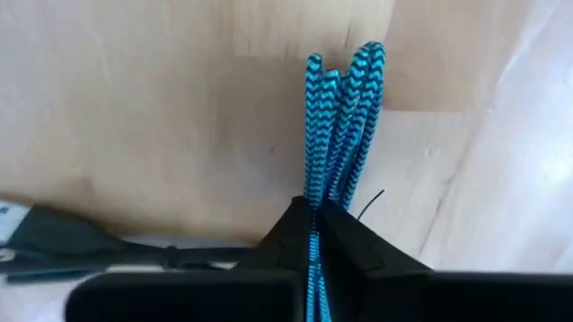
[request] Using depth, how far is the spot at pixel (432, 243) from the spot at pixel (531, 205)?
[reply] 5.2 centimeters
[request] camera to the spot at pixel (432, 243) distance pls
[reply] 14.7 centimeters
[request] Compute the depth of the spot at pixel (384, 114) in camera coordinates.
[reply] 10.6 centimeters
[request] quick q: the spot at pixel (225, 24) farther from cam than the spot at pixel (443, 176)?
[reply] no
